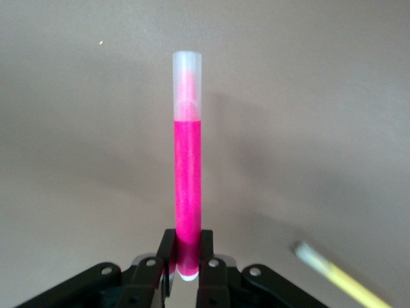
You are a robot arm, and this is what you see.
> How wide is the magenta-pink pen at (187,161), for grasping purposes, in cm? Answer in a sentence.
From the image, the width of the magenta-pink pen at (187,161) is estimated at 1.5 cm.
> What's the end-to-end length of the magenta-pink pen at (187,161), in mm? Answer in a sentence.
The length of the magenta-pink pen at (187,161) is about 128 mm.
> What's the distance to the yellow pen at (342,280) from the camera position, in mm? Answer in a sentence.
The yellow pen at (342,280) appears at a camera distance of 261 mm.
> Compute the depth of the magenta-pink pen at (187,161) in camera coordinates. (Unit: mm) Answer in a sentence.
Looking through the camera, the magenta-pink pen at (187,161) is about 134 mm away.
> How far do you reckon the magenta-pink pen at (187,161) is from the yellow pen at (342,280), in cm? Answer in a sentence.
The magenta-pink pen at (187,161) and the yellow pen at (342,280) sit about 23.9 cm from each other.
